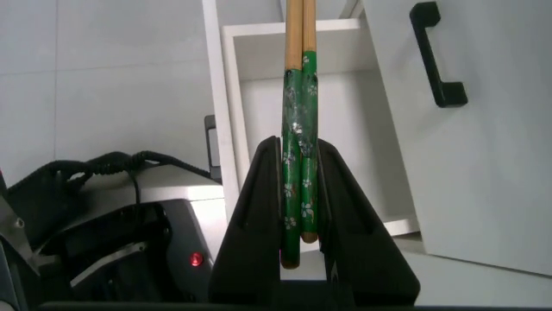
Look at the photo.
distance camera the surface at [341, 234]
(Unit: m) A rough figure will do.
0.08

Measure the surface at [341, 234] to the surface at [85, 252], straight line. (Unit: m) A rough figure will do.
0.71

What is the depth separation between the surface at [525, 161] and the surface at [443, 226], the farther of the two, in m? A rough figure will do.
0.09

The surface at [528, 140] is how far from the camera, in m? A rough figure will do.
0.19

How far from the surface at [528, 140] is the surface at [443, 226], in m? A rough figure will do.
0.13

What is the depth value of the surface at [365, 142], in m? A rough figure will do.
0.54

